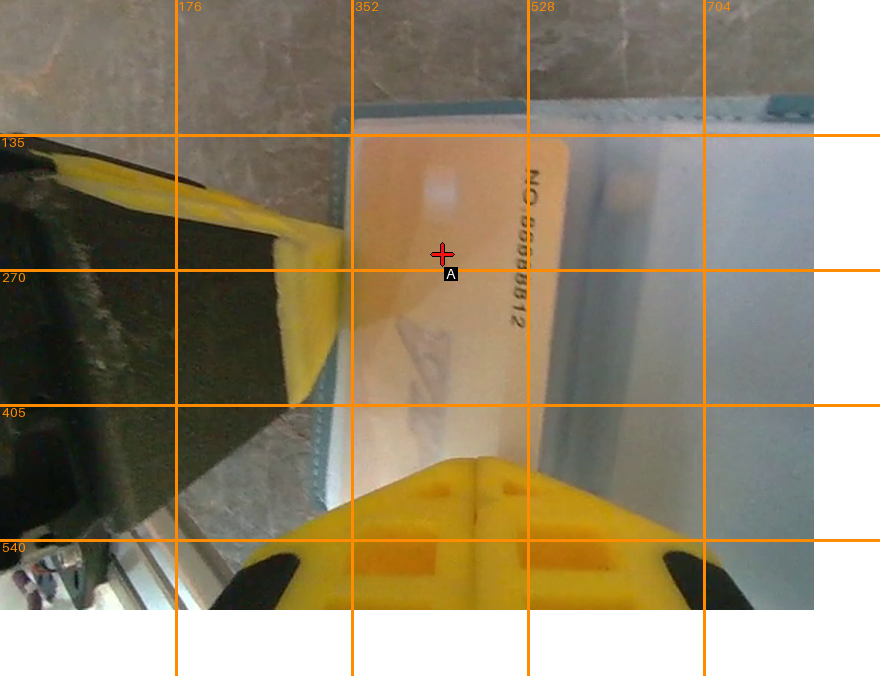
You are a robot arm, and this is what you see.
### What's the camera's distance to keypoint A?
10.7cm

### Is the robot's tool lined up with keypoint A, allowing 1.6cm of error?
no

